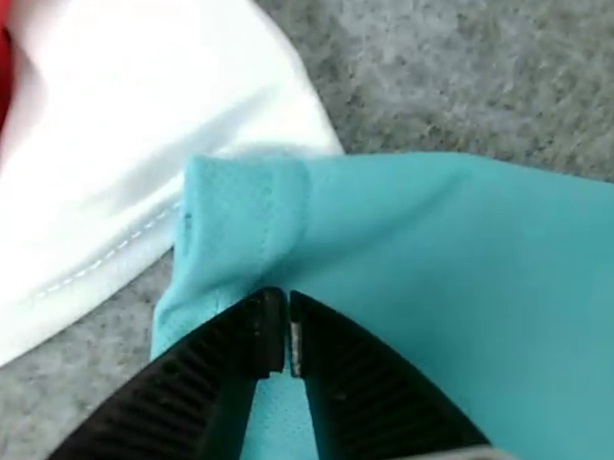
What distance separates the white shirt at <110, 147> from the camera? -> about 104 millimetres
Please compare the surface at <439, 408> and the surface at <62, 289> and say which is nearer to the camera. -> the surface at <439, 408>
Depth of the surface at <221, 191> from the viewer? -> about 106 millimetres
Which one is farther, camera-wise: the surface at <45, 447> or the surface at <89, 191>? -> the surface at <45, 447>
